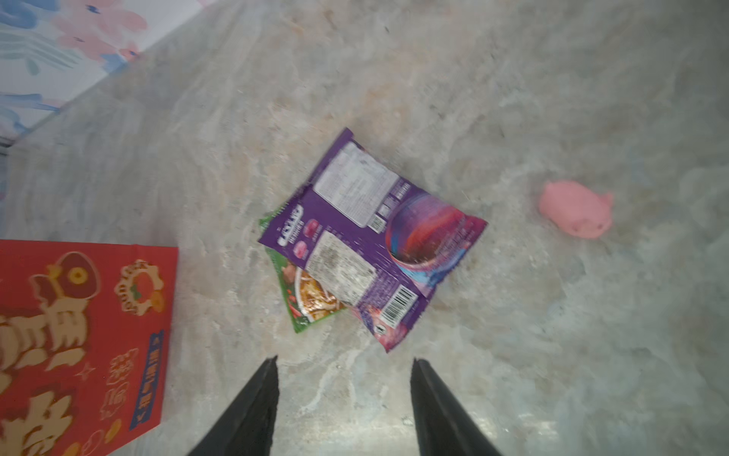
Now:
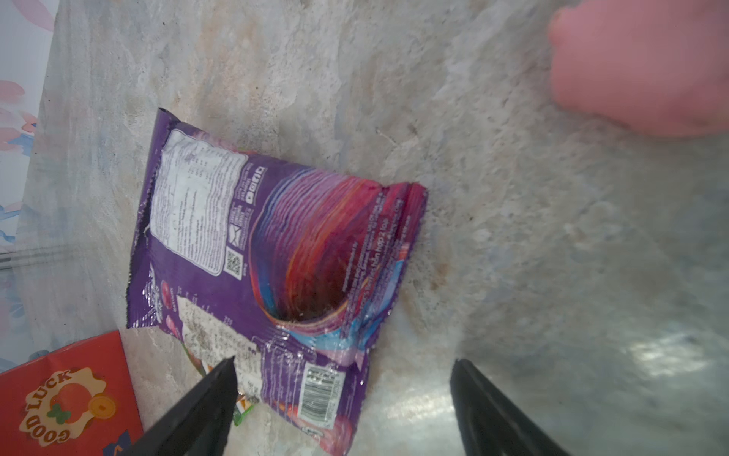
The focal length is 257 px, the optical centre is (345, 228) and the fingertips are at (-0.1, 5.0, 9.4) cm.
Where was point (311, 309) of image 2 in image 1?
[415, 258]
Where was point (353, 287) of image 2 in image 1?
[440, 253]
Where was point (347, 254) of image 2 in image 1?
[441, 238]
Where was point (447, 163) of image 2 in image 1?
[490, 216]
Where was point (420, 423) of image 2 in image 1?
[440, 336]
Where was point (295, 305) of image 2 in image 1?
[408, 254]
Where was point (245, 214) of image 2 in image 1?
[394, 202]
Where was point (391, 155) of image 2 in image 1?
[464, 203]
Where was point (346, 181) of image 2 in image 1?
[450, 206]
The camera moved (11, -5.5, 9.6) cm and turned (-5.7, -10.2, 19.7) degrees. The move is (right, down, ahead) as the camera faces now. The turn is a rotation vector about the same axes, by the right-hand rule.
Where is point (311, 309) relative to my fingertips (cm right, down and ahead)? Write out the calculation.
Same point in image 1: (415, 258)
Lens distortion: small
Without the rotation = (415, 258) rotated by (5.7, 10.2, -19.7) degrees = (468, 199)
Disparity in x = 468 - 311 = 157 px
Pixels from centre = 468 - 345 = 123 px
Depth = (focal length * move right - pixels from centre * move ahead) / disparity = (257 * 11 - 123 * 9.6) / 157 = (2827 - 1180.8) / 157 = 1646.2 / 157 = 10.5 cm
Right of the camera ≈ -1.4 cm
Down from the camera ≈ 3.1 cm
From the fingertips = (right, down, depth) - fingertips = (-1.4, 3.1, 10.5) - (-0.1, 5.0, 9.4) = (-1.3, -1.9, 1.1) cm
Between the fingers? no
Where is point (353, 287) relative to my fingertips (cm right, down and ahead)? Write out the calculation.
Same point in image 1: (440, 253)
Lens distortion: small
Without the rotation = (440, 253) rotated by (5.7, 10.2, -19.7) degrees = (494, 184)
Disparity in x = 494 - 353 = 141 px
Pixels from centre = 494 - 345 = 149 px
Depth = (focal length * move right - pixels from centre * move ahead) / disparity = (257 * 11 - 149 * 9.6) / 141 = (2827 - 1430.4) / 141 = 1396.6 / 141 = 9.9 cm
Right of the camera = (x - centre x) * depth / focal length = (353 - 345) * 9.9 / 257 = 0.3 cm
Down from the camera = (y - centre y) * depth / focal length = (287 - 228) * 9.9 / 257 = 2.3 cm
From the fingertips = (right, down, depth) - fingertips = (0.3, 2.3, 9.9) - (-0.1, 5.0, 9.4) = (0.4, -2.7, 0.5) cm
Between the fingers? no
